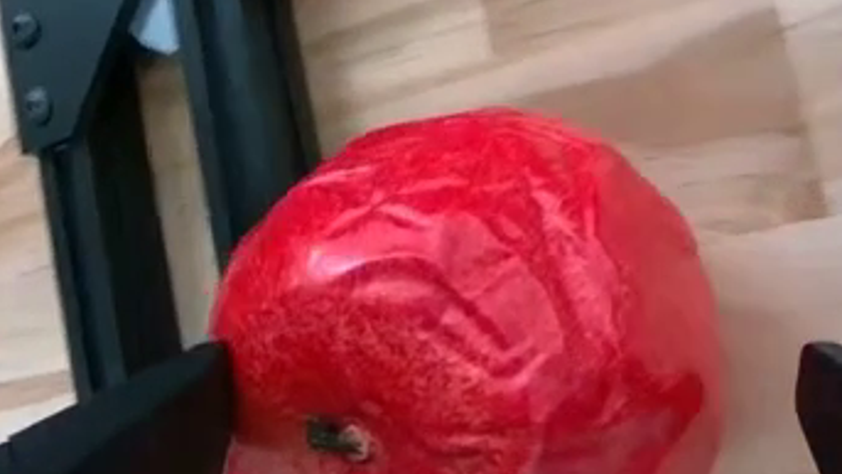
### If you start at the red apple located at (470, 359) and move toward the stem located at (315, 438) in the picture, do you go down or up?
Down.

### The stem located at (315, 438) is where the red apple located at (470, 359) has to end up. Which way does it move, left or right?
Left.

